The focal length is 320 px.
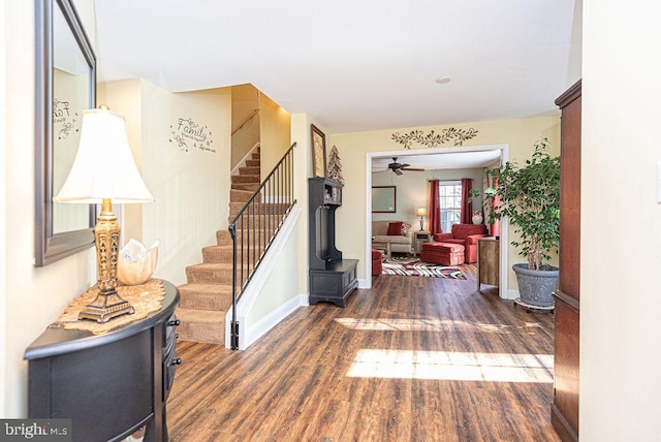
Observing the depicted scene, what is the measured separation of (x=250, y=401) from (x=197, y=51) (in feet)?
8.40

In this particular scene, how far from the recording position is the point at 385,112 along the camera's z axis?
13.2 ft

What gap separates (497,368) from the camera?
2414 millimetres

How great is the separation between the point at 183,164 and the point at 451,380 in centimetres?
325

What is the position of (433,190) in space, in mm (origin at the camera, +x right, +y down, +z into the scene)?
(2984, -885, 9234)

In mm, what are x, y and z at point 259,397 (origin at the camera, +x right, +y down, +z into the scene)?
(-450, 1119, 2021)

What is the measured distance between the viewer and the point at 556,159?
3873 mm

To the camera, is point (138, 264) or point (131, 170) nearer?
point (131, 170)

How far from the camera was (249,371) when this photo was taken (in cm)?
235

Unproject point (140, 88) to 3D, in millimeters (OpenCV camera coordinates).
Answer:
(-1772, -1241, 2973)

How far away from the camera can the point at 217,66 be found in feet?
9.03

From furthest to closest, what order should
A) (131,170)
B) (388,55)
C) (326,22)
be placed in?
(388,55) → (326,22) → (131,170)

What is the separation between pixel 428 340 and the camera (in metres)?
2.96

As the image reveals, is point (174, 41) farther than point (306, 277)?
No

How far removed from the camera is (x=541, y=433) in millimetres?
1688

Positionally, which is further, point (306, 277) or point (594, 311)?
point (306, 277)

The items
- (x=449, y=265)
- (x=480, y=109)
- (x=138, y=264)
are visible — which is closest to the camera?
(x=138, y=264)

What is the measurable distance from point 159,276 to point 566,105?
351 cm

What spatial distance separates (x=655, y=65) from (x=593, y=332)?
37.4 inches

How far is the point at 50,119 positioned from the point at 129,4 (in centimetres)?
142

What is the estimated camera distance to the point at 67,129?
3.87ft

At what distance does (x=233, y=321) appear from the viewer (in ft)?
9.00

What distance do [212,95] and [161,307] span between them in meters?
3.40
